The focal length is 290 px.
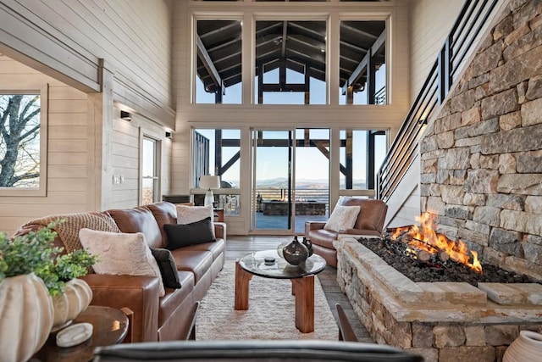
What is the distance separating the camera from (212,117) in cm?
629

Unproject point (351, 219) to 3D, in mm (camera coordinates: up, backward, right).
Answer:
(-581, -4277, 1207)

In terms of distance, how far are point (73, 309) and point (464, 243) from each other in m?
2.95

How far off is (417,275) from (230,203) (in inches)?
188

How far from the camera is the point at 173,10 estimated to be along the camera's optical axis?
6203mm

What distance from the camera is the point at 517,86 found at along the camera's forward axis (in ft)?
6.91

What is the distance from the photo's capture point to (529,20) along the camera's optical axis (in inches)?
80.3

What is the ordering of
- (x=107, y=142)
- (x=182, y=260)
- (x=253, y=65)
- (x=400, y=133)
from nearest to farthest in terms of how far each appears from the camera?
(x=182, y=260) → (x=107, y=142) → (x=400, y=133) → (x=253, y=65)

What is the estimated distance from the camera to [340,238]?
11.0 feet

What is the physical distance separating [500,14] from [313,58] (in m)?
4.70

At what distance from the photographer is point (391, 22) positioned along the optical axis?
625 centimetres

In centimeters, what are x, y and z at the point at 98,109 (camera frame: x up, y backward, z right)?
(85, -341, -205)

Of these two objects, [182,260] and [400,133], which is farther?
[400,133]

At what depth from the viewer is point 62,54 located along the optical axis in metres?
2.79

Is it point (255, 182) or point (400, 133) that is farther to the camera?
point (255, 182)

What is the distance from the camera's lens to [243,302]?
265 cm

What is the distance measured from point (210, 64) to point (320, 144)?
3213 millimetres

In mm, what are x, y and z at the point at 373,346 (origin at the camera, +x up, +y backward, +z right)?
(-297, -515, 183)

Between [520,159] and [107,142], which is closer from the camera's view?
[520,159]

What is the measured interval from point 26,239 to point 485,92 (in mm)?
3183

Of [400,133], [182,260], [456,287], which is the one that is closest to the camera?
[456,287]

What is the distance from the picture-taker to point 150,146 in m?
5.33

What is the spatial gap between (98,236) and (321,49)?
6.25 meters
